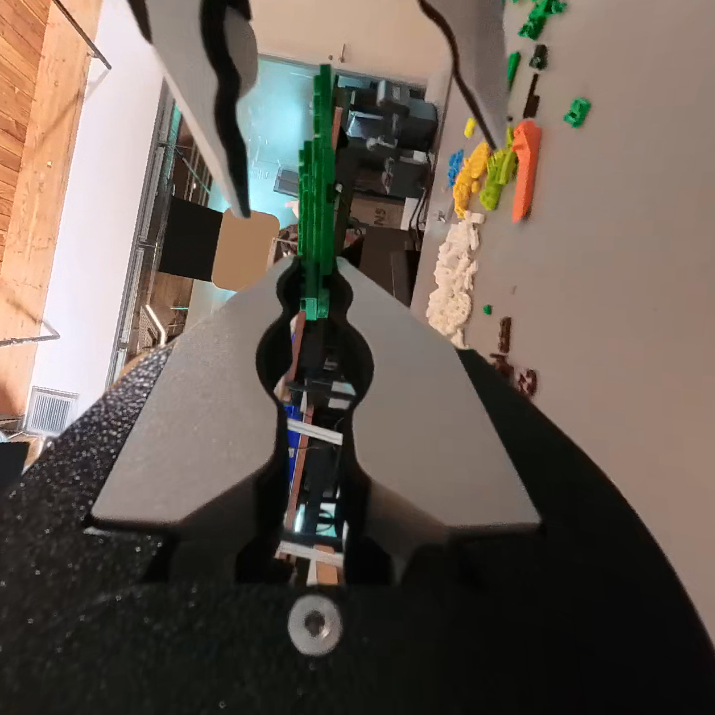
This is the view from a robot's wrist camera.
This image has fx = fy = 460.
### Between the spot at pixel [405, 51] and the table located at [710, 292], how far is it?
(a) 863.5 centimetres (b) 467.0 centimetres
(b) 467.0 centimetres

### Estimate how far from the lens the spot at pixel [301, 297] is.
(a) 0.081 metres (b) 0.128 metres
(b) 0.128 metres

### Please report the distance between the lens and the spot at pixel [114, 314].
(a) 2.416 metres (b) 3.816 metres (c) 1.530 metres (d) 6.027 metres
(b) 3.816 metres

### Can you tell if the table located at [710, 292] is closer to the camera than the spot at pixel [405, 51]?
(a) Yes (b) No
(a) Yes

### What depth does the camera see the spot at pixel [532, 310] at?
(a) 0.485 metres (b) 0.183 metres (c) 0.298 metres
(c) 0.298 metres

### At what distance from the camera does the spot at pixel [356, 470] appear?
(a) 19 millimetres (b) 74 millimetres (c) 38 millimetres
(b) 74 millimetres

